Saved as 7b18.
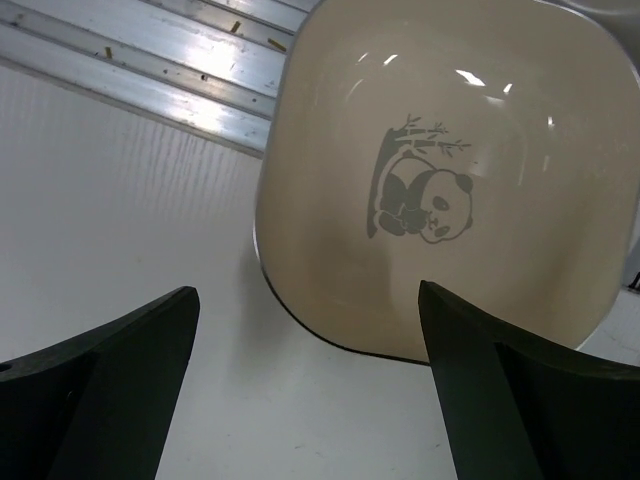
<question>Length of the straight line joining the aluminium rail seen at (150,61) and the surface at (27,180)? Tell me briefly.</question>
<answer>Just about 7.8 cm.</answer>
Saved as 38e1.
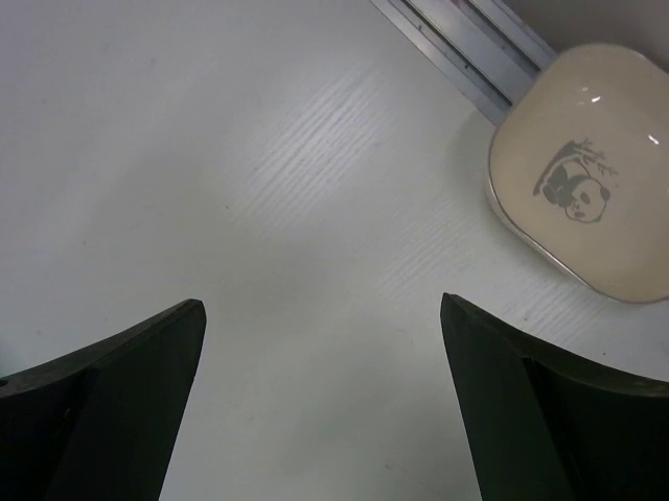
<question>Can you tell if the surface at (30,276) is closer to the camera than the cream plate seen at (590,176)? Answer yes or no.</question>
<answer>no</answer>
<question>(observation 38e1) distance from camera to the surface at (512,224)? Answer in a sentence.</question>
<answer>Its depth is about 26.5 cm.</answer>
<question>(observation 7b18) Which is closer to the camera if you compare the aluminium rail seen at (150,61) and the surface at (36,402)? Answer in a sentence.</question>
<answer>The surface at (36,402) sits closer.</answer>
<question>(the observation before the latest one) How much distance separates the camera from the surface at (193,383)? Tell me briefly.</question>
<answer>Approximately 20.6 cm.</answer>
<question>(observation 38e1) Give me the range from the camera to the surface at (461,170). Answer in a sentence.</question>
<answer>It's roughly 28.2 cm from the lens.</answer>
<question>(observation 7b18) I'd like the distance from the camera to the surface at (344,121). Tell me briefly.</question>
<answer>Depth: 17.0 cm.</answer>
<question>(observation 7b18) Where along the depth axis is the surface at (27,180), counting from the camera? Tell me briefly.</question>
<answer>About 17.7 cm.</answer>
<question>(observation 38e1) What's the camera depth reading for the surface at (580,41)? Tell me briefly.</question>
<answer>27.9 cm, roughly.</answer>
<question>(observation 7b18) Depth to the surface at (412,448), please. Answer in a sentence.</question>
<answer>Its depth is about 21.6 cm.</answer>
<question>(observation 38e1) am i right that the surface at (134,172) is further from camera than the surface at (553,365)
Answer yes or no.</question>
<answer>yes</answer>
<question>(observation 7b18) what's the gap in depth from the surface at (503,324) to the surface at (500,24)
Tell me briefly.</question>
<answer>6.0 cm behind.</answer>
